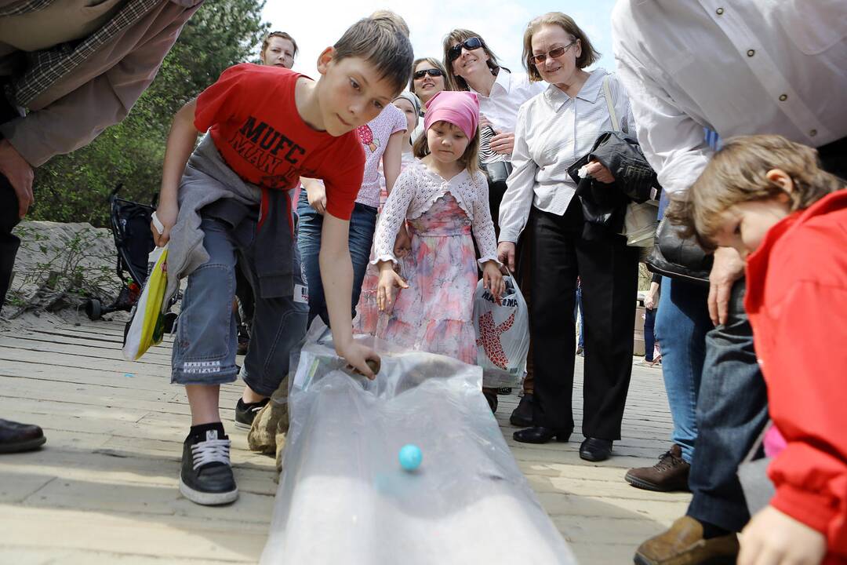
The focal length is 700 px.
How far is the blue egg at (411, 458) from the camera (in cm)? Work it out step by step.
Opposite edges: (410, 444), (410, 472)
Real size ≈ 7.0 cm
Apparent size = 472 - 444 = 28 px
Distance = focal length × real size / apparent size = 700 × 7.0 / 28 = 175.0 cm
